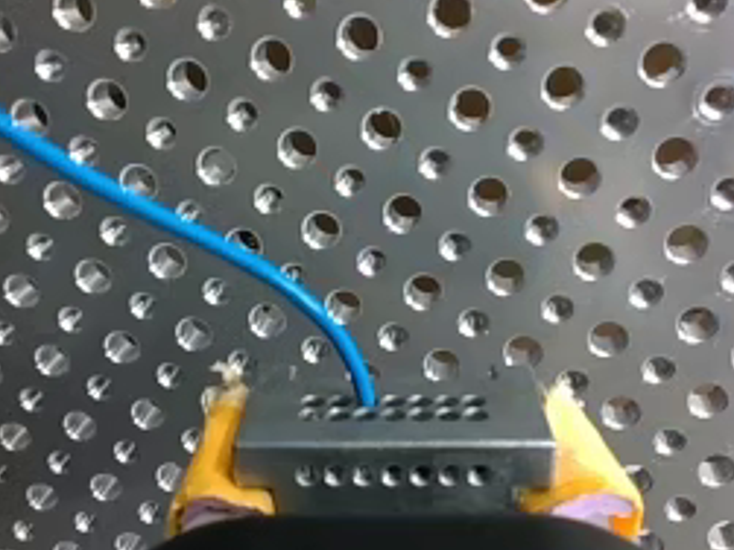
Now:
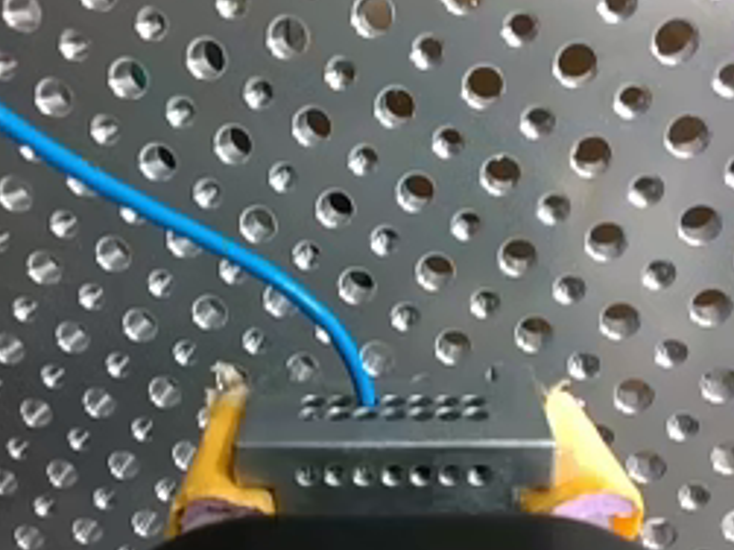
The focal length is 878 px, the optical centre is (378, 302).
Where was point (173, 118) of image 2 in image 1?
[154, 140]
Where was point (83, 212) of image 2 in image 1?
[60, 234]
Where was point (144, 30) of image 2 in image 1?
[123, 51]
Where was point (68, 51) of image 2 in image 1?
[44, 72]
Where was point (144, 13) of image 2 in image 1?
[123, 33]
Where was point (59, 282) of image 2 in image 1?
[37, 305]
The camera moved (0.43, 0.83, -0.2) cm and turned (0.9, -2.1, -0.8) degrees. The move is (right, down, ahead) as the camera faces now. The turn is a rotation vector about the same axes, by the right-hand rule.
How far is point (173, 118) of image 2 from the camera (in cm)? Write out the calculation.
Same point in image 1: (154, 140)
Lens distortion: small
With the camera's turn undone = (154, 140) rotated by (-0.9, 2.1, 0.8) degrees = (191, 153)
Parallax in y = 153 - 118 = 35 px
Pixels from centre = 153 - 302 = -149 px
Depth = (focal length * move down - pixels from centre * move ahead) / parallax = (878 * 0.83 - (-149) * (-0.2)) / 35 = (728.74 - 29.8) / 35 = 698.94 / 35 = 20.0 cm
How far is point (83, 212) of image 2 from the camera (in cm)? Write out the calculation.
Same point in image 1: (60, 234)
Lens distortion: small
With the camera's turn undone = (60, 234) rotated by (-0.9, 2.1, 0.8) degrees = (97, 244)
Parallax in y = 244 - 212 = 32 px
Pixels from centre = 244 - 302 = -58 px
Depth = (focal length * move down - pixels from centre * move ahead) / parallax = (878 * 0.83 - (-58) * (-0.2)) / 32 = (728.74 - 11.6) / 32 = 717.14 / 32 = 22.4 cm
